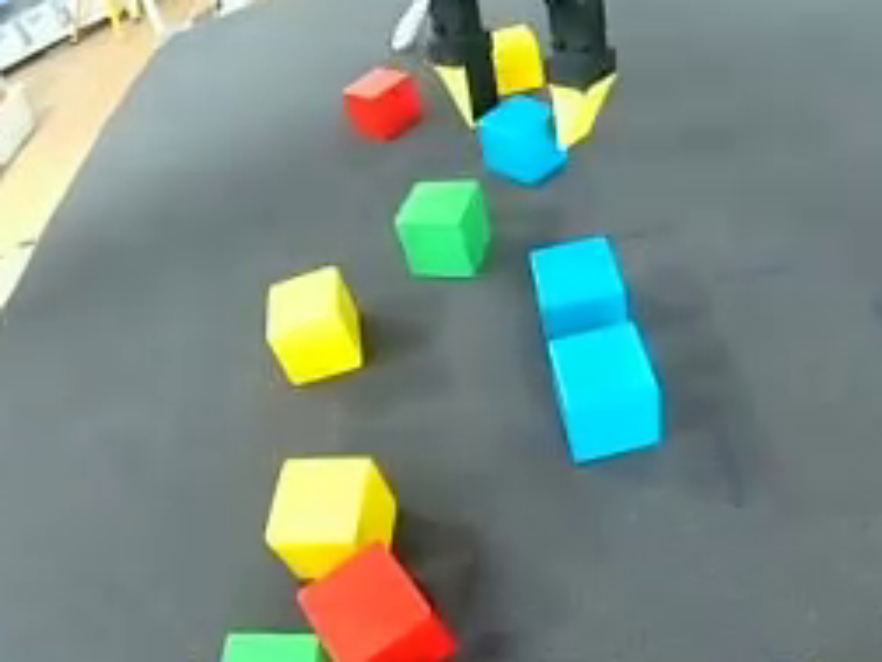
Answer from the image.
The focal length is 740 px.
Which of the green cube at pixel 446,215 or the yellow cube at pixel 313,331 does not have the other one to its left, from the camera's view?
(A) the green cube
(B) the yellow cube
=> (B) the yellow cube
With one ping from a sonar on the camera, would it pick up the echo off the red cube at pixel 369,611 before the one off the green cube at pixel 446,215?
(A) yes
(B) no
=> (A) yes
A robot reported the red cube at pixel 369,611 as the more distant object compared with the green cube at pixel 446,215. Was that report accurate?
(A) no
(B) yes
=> (A) no
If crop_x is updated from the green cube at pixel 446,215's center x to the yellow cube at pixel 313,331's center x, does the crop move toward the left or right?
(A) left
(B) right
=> (A) left
